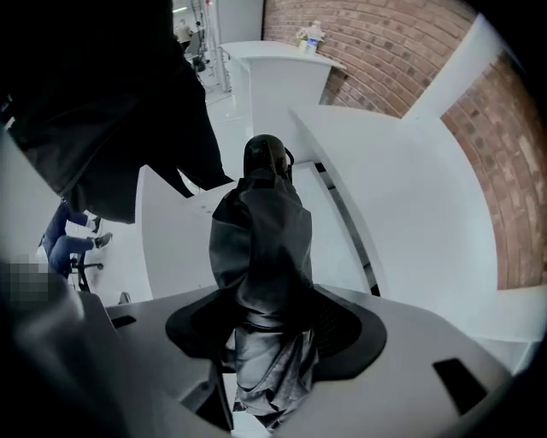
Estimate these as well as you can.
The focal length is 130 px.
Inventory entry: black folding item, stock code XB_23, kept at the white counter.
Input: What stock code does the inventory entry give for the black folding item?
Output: XB_23
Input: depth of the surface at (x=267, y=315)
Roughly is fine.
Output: 74 millimeters
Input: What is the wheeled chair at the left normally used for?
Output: Sitting on
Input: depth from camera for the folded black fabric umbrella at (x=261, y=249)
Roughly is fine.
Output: 73 millimeters
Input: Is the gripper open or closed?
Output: Partly open, around the black item
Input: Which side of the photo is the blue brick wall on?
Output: The brick wall is reddish-brown, not blue, and it is on the right side.
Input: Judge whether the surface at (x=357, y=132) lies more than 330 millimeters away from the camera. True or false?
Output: False
